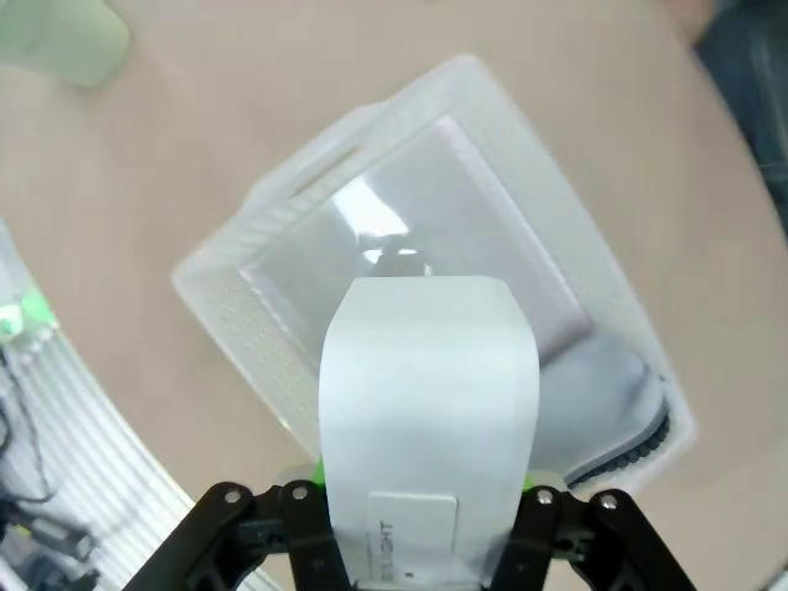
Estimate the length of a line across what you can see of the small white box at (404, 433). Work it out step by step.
True size ≈ 4.3 cm
Opposite edges: (320, 433), (534, 433)
Apparent size = 534 − 320 = 214 px
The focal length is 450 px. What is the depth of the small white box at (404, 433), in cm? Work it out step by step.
Distance = focal length × true size ÷ apparent size = 450 × 4.3 ÷ 214 = 9.0 cm
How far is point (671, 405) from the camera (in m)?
0.249
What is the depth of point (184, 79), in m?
0.289
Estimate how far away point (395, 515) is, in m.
0.089
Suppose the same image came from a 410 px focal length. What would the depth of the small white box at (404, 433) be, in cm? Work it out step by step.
Distance = focal length × true size ÷ apparent size = 410 × 4.3 ÷ 214 = 8.2 cm
